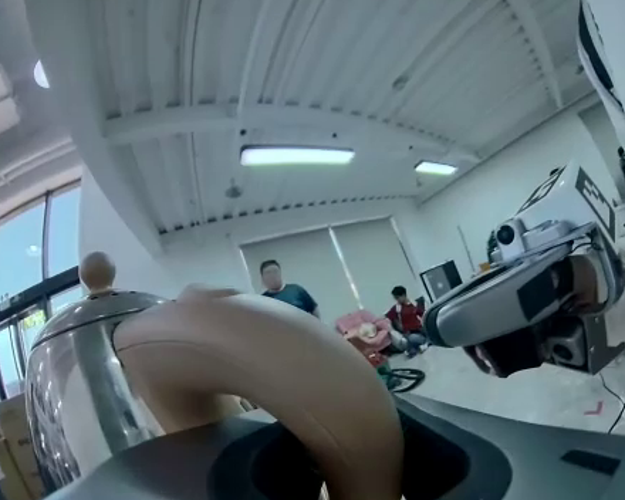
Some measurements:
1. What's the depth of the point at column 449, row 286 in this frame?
288.6 centimetres
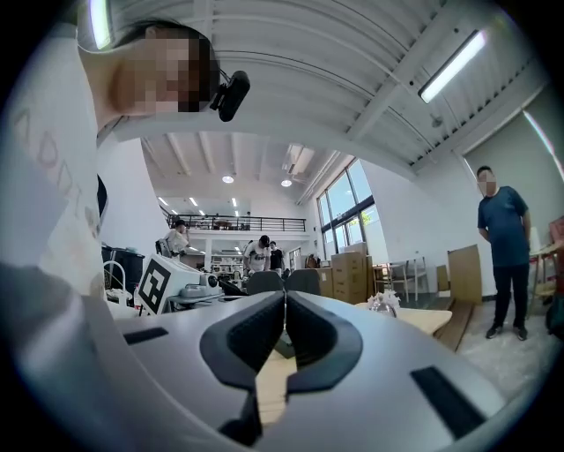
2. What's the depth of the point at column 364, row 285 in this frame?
249.4 centimetres
